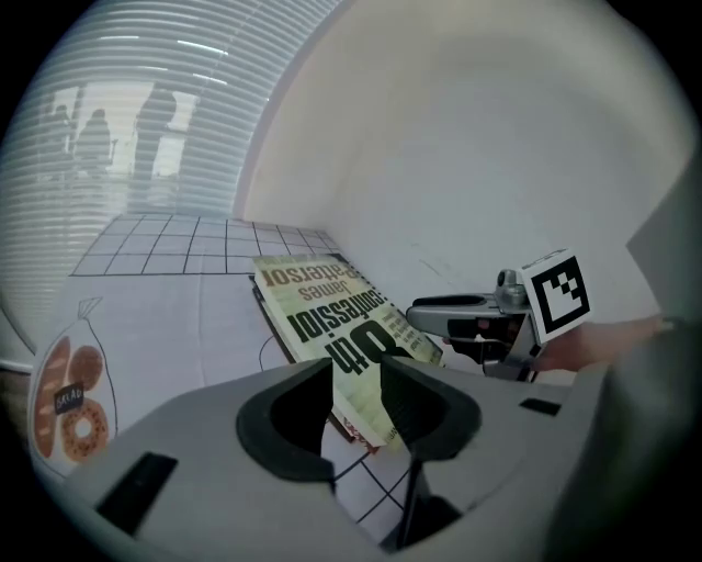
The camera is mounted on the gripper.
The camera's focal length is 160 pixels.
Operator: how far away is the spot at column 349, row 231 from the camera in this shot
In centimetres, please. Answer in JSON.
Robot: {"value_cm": 48.9}
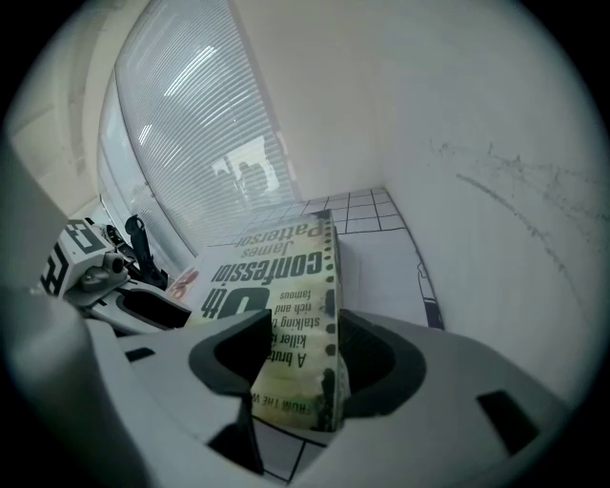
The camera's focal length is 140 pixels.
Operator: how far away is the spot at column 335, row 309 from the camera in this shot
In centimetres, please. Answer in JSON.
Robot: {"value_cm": 9.7}
